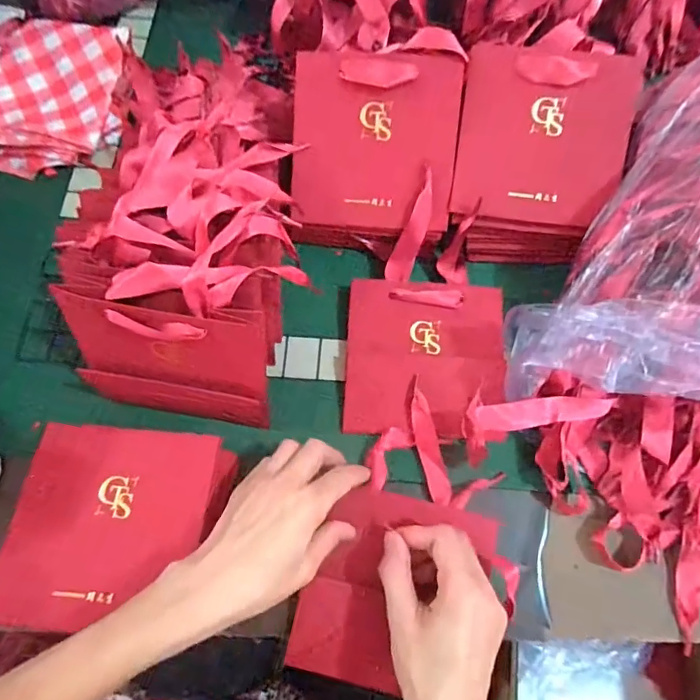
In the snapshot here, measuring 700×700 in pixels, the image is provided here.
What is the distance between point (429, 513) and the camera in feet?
1.253

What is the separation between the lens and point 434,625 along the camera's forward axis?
11.80 inches

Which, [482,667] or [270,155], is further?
[270,155]

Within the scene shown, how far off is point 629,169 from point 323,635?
44.9 centimetres

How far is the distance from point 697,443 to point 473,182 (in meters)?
0.269

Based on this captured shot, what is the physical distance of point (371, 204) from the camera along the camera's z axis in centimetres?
42.7

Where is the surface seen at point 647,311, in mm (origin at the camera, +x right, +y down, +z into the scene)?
(213, -27, 344)

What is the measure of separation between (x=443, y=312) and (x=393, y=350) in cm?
5.9

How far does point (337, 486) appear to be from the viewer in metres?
0.335

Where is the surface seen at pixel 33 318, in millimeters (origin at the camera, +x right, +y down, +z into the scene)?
(-288, -29, 437)

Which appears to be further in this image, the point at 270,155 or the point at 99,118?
the point at 99,118

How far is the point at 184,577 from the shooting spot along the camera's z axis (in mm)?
284

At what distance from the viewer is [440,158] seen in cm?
41.4

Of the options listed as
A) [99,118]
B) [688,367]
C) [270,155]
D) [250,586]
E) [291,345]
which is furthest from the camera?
[99,118]

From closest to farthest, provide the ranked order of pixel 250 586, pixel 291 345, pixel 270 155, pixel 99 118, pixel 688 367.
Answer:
pixel 250 586
pixel 688 367
pixel 270 155
pixel 291 345
pixel 99 118

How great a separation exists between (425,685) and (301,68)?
17.99 inches

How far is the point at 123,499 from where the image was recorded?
1.175 ft

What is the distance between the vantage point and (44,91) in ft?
1.621

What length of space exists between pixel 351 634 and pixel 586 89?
1.553 feet

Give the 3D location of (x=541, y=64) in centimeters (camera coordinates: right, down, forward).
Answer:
(16.0, -23.8, 40.1)

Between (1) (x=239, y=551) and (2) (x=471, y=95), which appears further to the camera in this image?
(2) (x=471, y=95)

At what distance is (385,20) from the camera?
0.457 m

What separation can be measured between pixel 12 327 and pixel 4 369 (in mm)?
38
